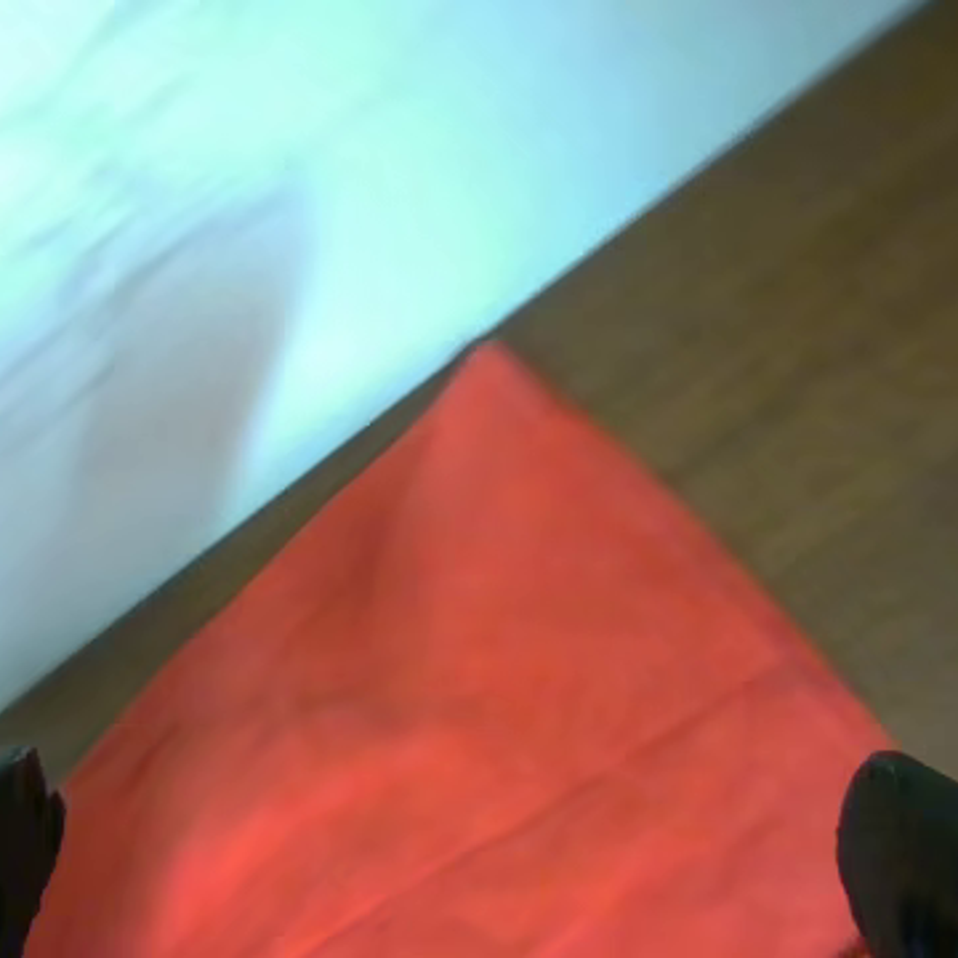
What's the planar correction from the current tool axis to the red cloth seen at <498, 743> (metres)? Right by 0.017 m, down by 0.139 m
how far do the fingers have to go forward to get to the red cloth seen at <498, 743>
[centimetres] 16.4 cm
